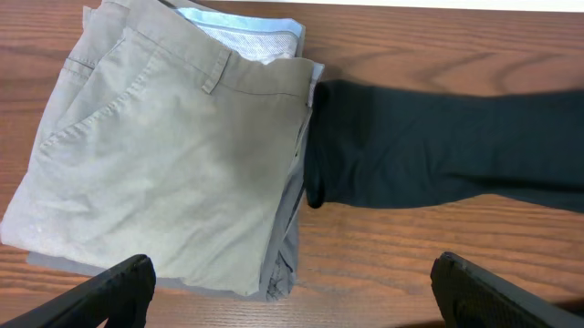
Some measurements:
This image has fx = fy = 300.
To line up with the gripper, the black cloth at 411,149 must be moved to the left in this image.
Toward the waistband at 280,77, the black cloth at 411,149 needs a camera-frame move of 14.8 centimeters to the left, 6.6 centimeters up and 6.0 centimeters back.
